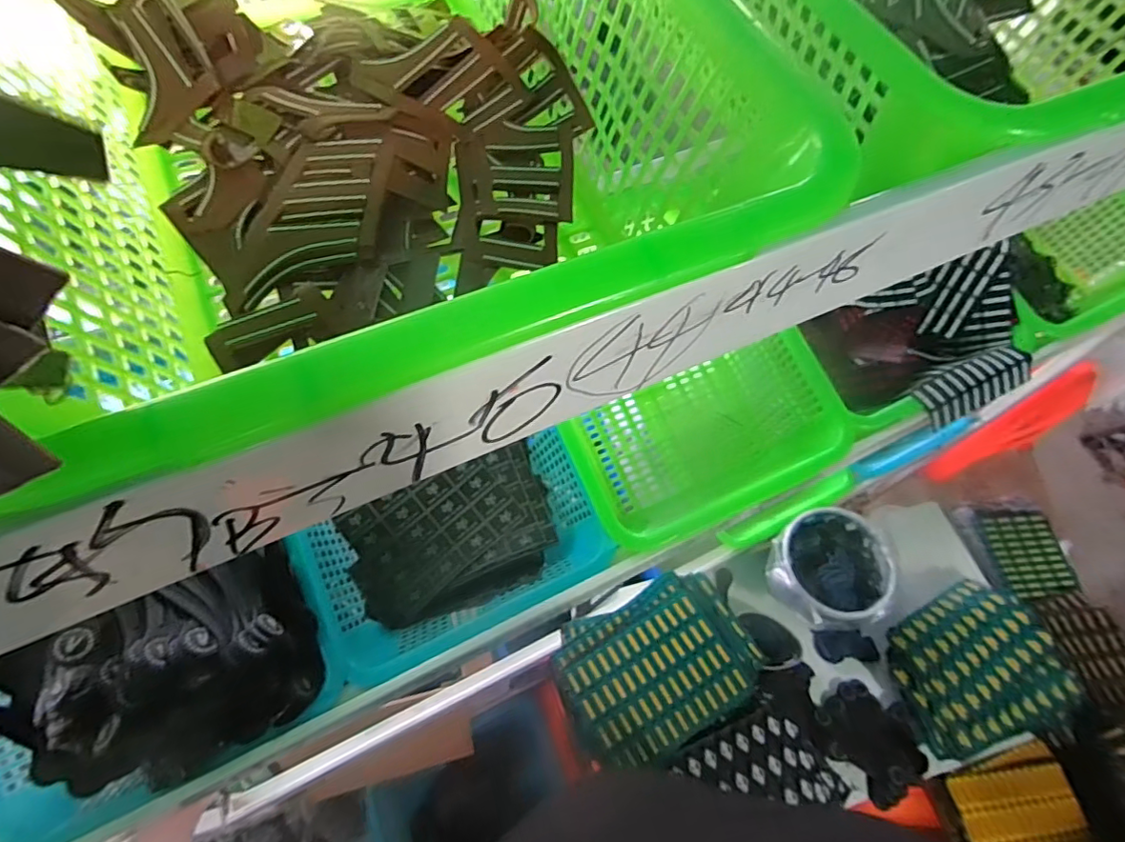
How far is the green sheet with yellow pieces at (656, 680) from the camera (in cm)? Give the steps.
Edges: (573, 728), (752, 639)
Real size ≈ 25.5 cm
Size in the image = √((752 - 573)² + (728 - 639)²) = 200 px
Focal length ≈ 550 px
Depth = focal length × real size / size in the image = 550 × 25.5 / 200 = 70.1 cm
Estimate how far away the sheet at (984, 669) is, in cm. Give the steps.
Edges: (949, 587), (1042, 736)
Real size ≈ 26.3 cm
Size in the image = √((1042 - 949)² + (736 - 587)²) = 176 px
Depth = focal length × real size / size in the image = 550 × 26.3 / 176 = 82.2 cm
